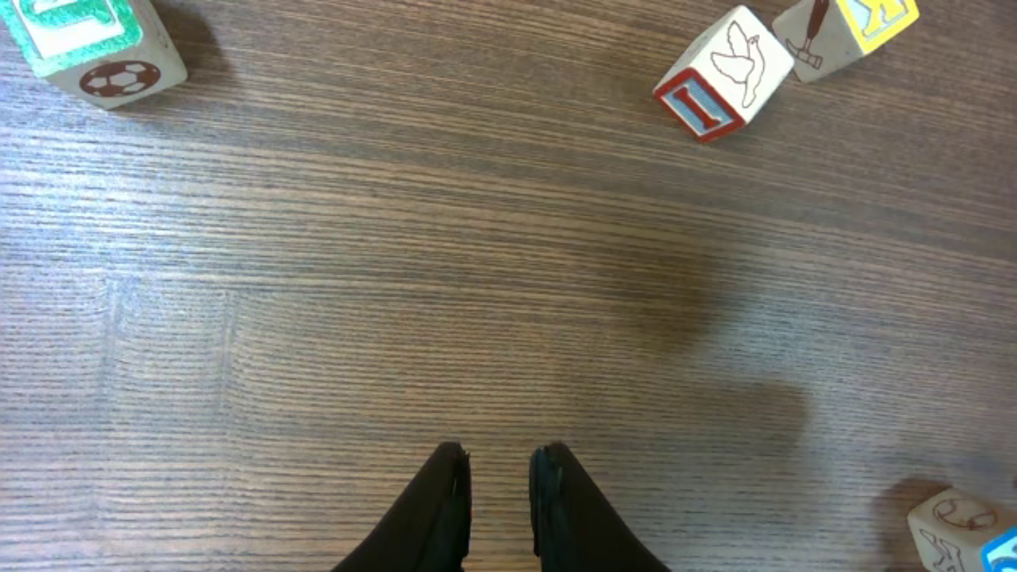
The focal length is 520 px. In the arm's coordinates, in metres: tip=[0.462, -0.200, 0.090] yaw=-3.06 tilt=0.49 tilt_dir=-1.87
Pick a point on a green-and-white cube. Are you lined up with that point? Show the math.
Green-and-white cube: at (89, 43)
Going straight down, the gripper lands at: (454, 377)
Gap right in the picture ≈ -0.104 m
Gap up in the picture ≈ 0.099 m
Picture right, in the arm's axes = (cos(yaw), sin(yaw)) = (cos(-3.06), sin(-3.06)) = (-0.997, -0.082)
Picture up, in the arm's axes = (-sin(yaw), cos(yaw)) = (0.082, -0.997)
Move = gap right × picture right + gap up × picture up = -0.104 × (-0.997, -0.082) + 0.099 × (0.082, -0.997) = (0.112, -0.090) m
Goal = tip + move = (0.462, -0.200) + (0.112, -0.090) = (0.574, -0.290) m
Length of the move = √(0.112² + (-0.090)²) = 0.144 m
Lined up (within 0.02 m)? 0.144 ≥ 0.02, so no
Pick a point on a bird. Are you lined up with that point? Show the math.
Bird: at (747, 69)
Going straight down, the gripper lands at: (454, 377)
Gap right in the picture ≈ 0.097 m
Gap up in the picture ≈ 0.109 m
Picture right, in the arm's axes = (cos(yaw), sin(yaw)) = (cos(-3.06), sin(-3.06)) = (-0.997, -0.082)
Picture up, in the arm's axes = (-sin(yaw), cos(yaw)) = (0.082, -0.997)
Move = gap right × picture right + gap up × picture up = 0.097 × (-0.997, -0.082) + 0.109 × (0.082, -0.997) = (-0.088, -0.117) m
Goal = tip + move = (0.462, -0.200) + (-0.088, -0.117) = (0.374, -0.317) m
Length of the move = √((-0.088)² + (-0.117)²) = 0.146 m
Lined up (within 0.02 m)? 0.146 ≥ 0.02, so no
